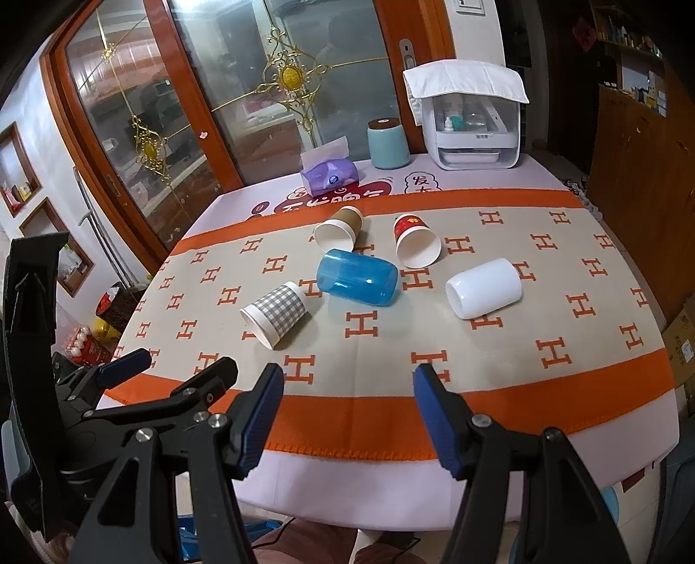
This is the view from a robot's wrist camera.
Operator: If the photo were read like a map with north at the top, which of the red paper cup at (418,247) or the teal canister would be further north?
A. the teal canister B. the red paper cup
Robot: A.
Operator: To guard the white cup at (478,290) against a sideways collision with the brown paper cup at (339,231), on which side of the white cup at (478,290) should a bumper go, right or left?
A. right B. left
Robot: B.
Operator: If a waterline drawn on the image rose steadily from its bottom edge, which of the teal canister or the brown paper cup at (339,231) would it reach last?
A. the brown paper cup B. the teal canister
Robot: B.
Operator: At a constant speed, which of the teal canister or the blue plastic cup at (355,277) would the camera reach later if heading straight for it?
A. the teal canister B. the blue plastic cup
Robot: A.
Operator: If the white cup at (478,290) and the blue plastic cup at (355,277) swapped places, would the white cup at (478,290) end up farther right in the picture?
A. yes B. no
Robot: B.
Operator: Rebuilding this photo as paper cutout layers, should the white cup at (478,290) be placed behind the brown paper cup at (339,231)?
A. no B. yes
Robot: A.
